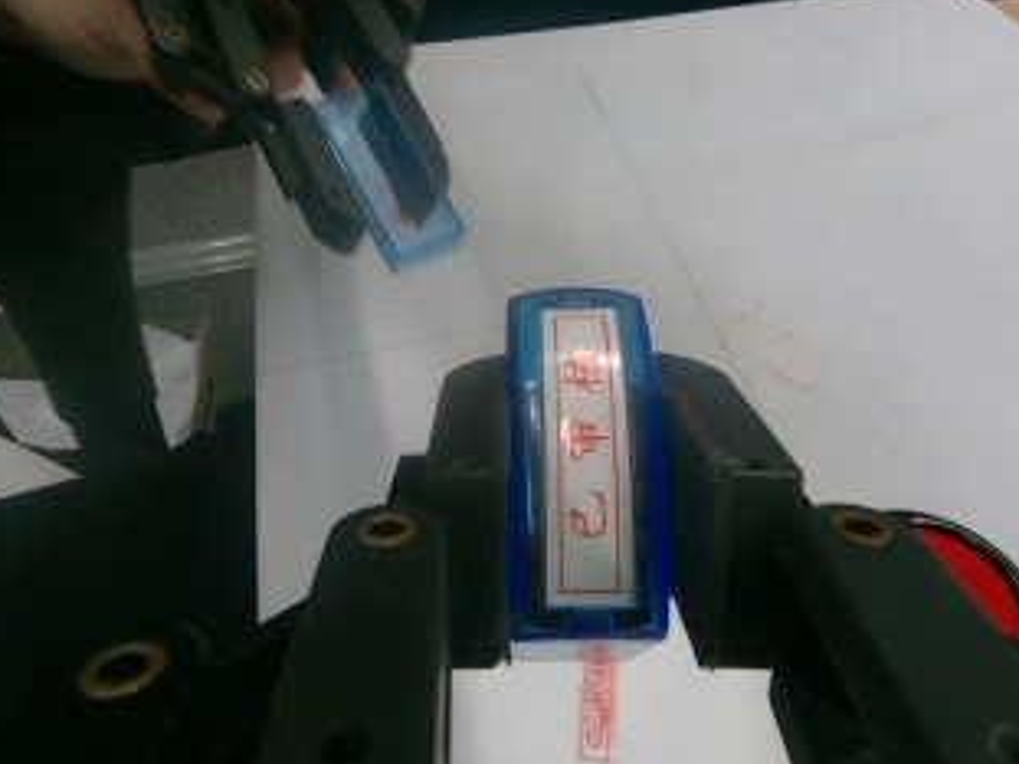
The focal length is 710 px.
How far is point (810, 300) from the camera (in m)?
0.32
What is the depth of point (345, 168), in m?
0.20
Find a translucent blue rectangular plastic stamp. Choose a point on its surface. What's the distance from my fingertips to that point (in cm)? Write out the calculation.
Where the fingertips would meet: at (572, 417), depth ≈ 11.2 cm
Translucent blue rectangular plastic stamp: at (407, 211), depth ≈ 20.3 cm
Ahead = object depth − fingertip depth = 20.3 − 11.2 = 9.1 cm
Right of the fingertips ≈ -4.0 cm
Down from the fingertips ≈ -5.3 cm
Straight-line distance = √(ahead² + right² + down²) = √(9.1² + (-4.0)² + (-5.3)²) = 11.3 cm
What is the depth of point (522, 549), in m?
0.08
